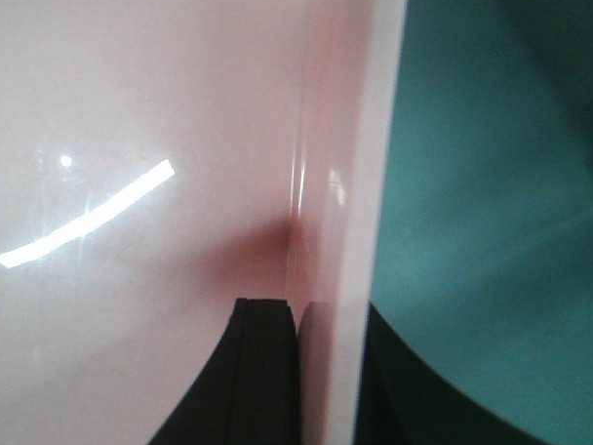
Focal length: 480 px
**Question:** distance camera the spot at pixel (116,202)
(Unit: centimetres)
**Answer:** 15.5

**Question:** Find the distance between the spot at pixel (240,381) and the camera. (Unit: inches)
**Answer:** 3.2

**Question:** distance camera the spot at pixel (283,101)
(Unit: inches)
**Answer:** 6.3

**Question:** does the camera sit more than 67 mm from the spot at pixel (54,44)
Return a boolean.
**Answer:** true

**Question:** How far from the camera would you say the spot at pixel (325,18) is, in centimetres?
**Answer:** 14.0

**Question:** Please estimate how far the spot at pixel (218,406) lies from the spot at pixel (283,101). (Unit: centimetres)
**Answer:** 10.8

